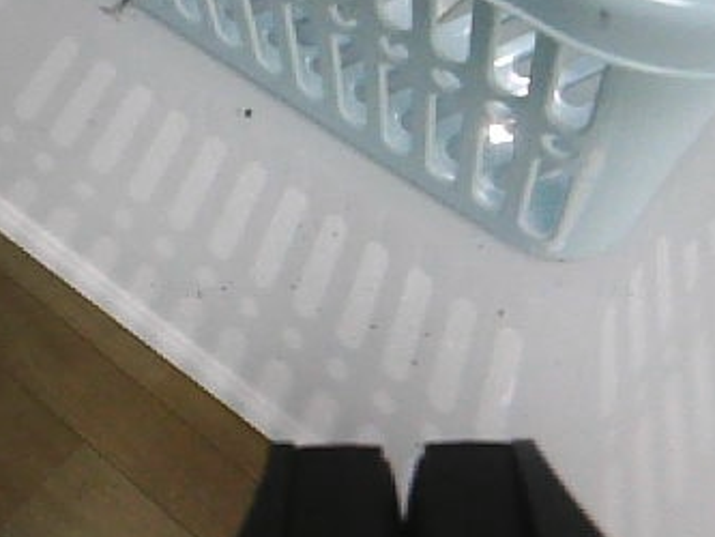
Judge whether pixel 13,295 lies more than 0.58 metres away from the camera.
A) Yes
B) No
A
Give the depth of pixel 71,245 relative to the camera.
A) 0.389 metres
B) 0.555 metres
A
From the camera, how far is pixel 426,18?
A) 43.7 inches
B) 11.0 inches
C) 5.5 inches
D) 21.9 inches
B
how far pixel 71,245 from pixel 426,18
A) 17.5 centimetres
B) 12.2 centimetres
A
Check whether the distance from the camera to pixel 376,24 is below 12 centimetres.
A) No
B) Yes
A
